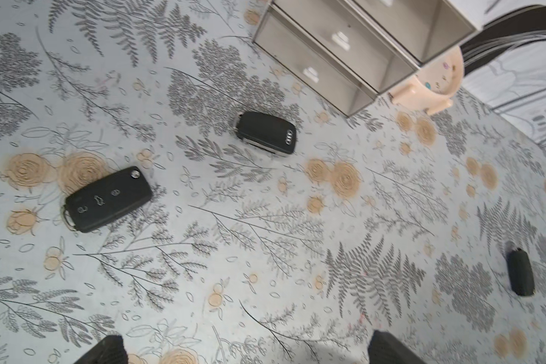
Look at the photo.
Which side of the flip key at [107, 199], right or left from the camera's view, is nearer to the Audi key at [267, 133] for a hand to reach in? right
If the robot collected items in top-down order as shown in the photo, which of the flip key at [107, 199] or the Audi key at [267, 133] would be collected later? the flip key
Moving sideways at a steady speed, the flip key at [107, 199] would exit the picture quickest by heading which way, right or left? left
